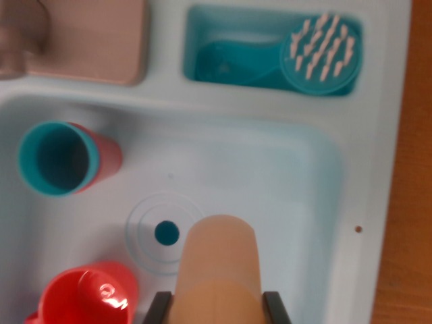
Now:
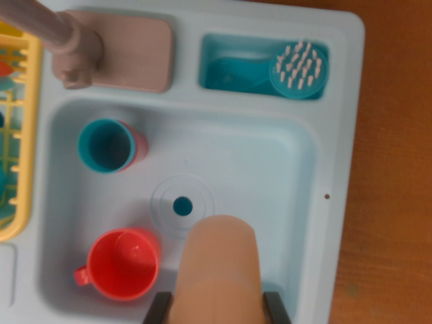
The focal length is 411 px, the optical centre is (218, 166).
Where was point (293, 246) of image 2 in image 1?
[310, 288]
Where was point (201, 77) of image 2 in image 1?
[187, 65]
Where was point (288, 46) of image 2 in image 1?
[307, 20]
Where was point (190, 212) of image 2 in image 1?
[175, 240]
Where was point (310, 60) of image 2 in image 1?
[337, 40]
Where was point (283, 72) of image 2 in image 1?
[299, 58]
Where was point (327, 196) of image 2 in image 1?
[358, 229]
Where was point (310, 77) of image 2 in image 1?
[338, 63]
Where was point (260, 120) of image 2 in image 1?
[266, 123]
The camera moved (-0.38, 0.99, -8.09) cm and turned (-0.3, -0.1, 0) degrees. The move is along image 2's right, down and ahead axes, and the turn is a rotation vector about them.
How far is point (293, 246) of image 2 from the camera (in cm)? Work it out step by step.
Match in image 1: (310, 288)
Lens distortion: small
With the camera's turn undone = (310, 288) rotated by (0.3, 0.1, 0) degrees = (311, 286)
Parallax in y = 286 − 246 = 40 px
Pixels from centre = 286 − 166 = 120 px
Depth = (focal length × move down − pixels from centre × move ahead) / parallax = (411 × 0.99 − 120 × (-8.09)) / 40 = (406.89 − (-970.8)) / 40 = 1377.69 / 40 = 34.4 cm
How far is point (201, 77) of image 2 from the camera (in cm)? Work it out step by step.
Match in image 1: (187, 65)
Lens distortion: small
With the camera's turn undone = (187, 65) rotated by (0.3, 0.1, 0) degrees = (188, 63)
Parallax in y = 63 − 77 = -14 px
Pixels from centre = 63 − 166 = -103 px
Depth = (focal length × move down − pixels from centre × move ahead) / parallax = (411 × 0.99 − (-103) × (-8.09)) / (-14) = (406.89 − 833.27) / (-14) = -426.38 / (-14) = 30.5 cm
